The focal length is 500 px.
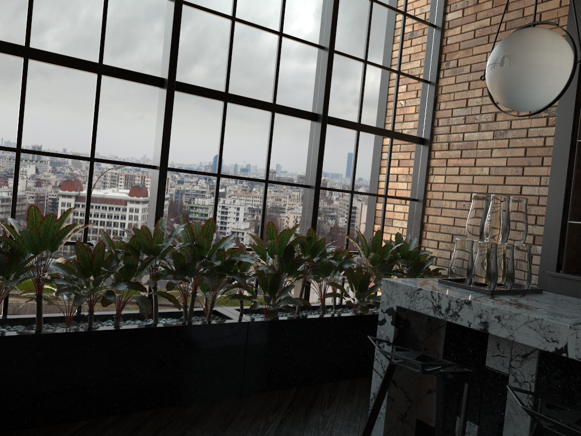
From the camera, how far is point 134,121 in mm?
3129

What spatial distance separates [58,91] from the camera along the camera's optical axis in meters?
2.87

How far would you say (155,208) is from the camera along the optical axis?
10.4 feet

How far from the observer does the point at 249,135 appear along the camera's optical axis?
359cm

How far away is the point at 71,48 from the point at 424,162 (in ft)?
9.89

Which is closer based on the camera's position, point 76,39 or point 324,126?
point 76,39

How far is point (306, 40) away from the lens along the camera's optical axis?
3.79 m

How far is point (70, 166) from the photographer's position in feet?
9.65

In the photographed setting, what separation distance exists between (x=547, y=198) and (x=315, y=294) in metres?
1.86

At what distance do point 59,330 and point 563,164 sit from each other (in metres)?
3.37

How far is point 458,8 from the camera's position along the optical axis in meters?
4.39

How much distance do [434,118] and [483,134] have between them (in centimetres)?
56

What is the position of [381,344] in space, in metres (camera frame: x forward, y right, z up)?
(2.23, 0.40, -0.56)

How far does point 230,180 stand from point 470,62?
232 centimetres

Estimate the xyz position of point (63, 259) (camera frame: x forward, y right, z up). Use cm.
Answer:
(280, -126, -23)

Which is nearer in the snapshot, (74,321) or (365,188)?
(74,321)

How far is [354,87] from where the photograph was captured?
4094mm

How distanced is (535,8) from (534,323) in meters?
1.32

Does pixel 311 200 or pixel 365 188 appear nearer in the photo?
pixel 311 200

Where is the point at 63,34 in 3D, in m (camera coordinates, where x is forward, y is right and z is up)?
(2.87, -1.29, 1.05)

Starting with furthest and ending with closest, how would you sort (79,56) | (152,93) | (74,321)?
(152,93) > (79,56) > (74,321)

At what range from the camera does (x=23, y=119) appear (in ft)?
9.11

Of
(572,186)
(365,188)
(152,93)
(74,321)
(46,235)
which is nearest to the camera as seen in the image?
(46,235)
